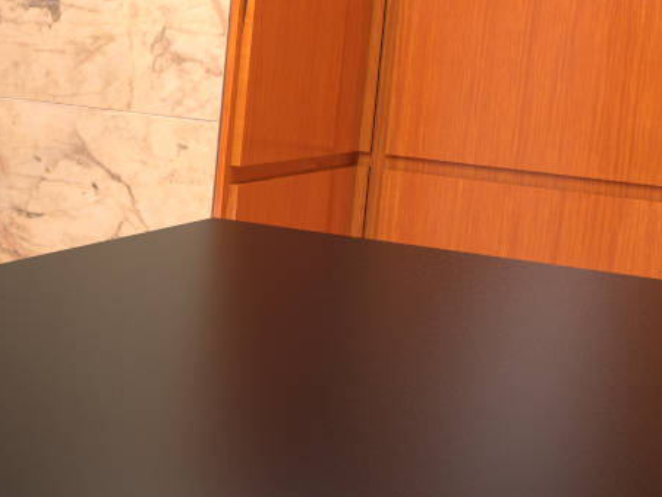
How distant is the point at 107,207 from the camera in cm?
340

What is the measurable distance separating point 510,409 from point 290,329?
0.26 meters

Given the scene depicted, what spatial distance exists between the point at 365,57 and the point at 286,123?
0.75m

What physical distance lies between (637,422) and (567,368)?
0.15 meters

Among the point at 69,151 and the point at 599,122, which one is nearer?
the point at 69,151

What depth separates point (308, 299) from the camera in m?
1.27

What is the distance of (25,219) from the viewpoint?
3481 mm

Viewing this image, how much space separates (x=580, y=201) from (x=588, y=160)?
0.13m

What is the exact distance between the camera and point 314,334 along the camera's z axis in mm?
1115

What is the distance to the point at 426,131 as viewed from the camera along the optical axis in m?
4.26

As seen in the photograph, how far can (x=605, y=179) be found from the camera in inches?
161

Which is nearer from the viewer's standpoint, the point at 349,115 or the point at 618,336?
the point at 618,336

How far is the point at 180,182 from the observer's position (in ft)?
10.9

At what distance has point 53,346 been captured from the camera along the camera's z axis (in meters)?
0.98

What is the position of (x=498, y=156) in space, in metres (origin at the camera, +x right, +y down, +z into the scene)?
(0.54, -0.30, 4.20)

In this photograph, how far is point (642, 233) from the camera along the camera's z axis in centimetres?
408

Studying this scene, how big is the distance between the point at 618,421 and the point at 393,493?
10.4 inches

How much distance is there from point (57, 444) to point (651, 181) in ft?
11.5

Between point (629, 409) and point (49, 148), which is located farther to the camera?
point (49, 148)

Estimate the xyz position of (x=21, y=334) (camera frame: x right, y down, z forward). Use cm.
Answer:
(-24, 7, 101)

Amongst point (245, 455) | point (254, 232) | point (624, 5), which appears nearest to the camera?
point (245, 455)

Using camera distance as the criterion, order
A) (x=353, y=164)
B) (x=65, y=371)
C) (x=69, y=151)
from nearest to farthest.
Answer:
(x=65, y=371)
(x=69, y=151)
(x=353, y=164)

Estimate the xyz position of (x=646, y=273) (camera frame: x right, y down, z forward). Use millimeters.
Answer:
(985, 75, 4097)
